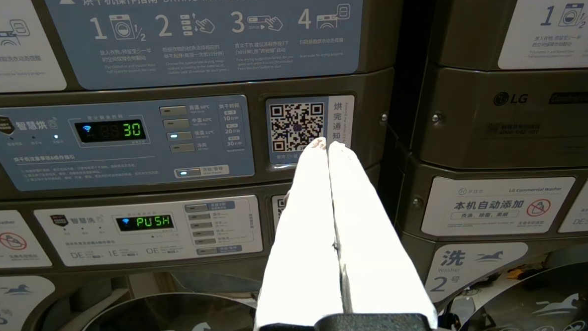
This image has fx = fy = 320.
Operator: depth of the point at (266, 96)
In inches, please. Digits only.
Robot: 14.1
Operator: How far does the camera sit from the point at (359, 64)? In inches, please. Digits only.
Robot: 13.9
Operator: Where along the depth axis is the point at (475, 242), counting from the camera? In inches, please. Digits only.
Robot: 19.8
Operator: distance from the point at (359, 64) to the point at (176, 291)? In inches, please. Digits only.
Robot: 17.8
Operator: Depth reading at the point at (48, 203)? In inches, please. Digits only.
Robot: 16.4
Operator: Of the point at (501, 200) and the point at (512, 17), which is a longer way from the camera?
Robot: point at (501, 200)
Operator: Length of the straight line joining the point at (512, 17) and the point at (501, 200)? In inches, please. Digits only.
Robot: 9.8
